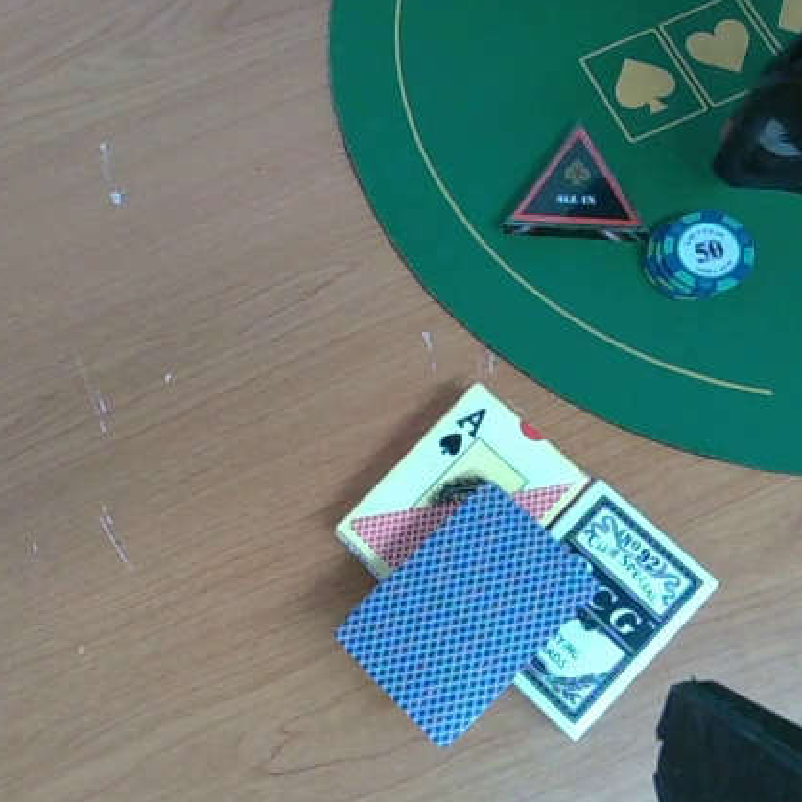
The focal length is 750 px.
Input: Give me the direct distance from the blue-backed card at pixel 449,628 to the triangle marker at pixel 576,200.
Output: 8.4 in
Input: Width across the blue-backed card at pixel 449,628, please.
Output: 2.4 in
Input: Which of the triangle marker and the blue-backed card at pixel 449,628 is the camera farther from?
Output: The triangle marker
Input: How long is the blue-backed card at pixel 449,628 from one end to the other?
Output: 3.6 in
